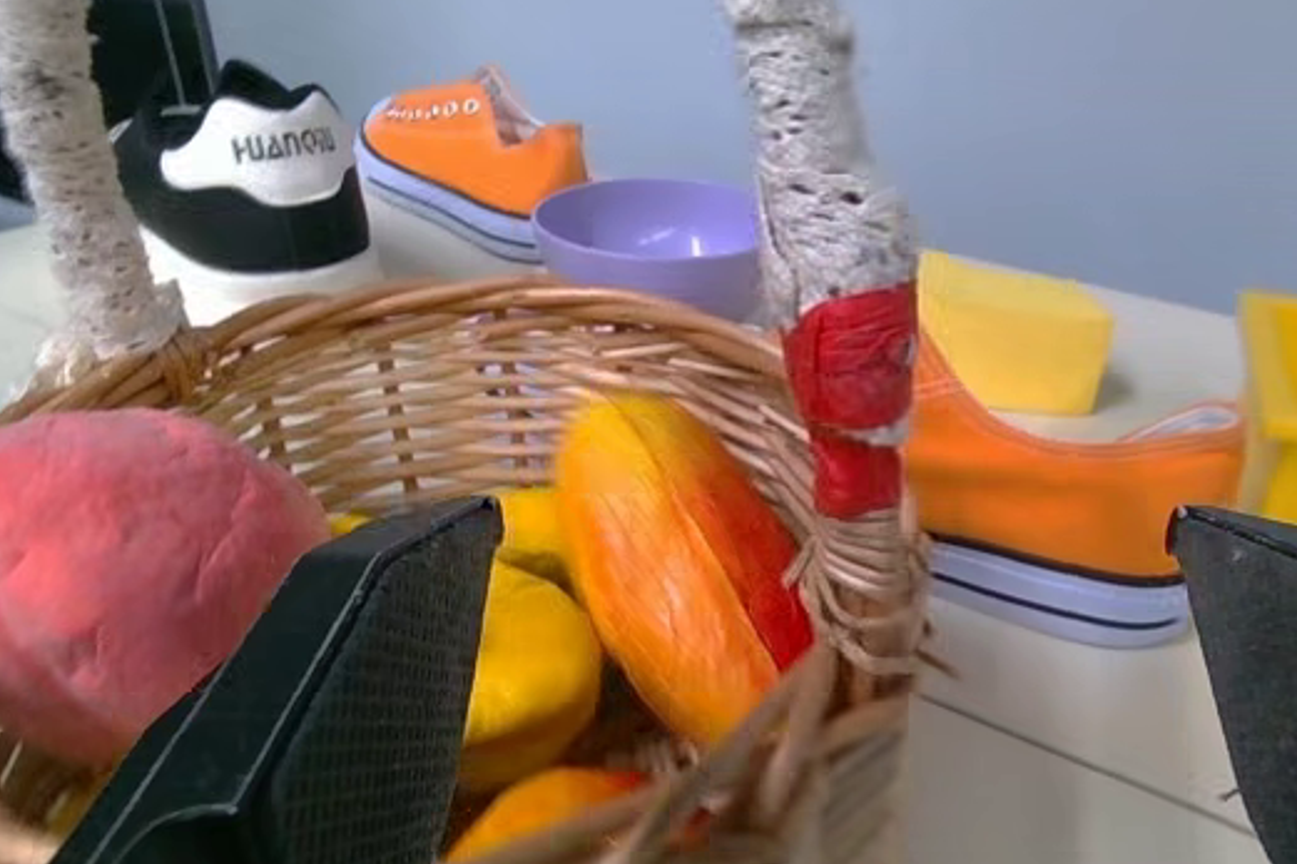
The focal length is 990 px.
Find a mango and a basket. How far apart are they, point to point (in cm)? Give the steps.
Mango: pixel (680, 554), depth ≈ 22.8 cm
Basket: pixel (377, 382), depth ≈ 26.8 cm
Gap across the image ≈ 9.6 cm
Depth gap = 26.8 − 22.8 = 4.0 cm
Total distance = √(gap across the image² + depth gap²) = √(9.6² + 4.0²) = 10.4 cm
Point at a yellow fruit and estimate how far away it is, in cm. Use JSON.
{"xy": [536, 678], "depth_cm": 21.7}
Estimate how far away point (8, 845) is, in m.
0.118
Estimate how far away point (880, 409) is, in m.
0.139
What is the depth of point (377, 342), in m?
0.264
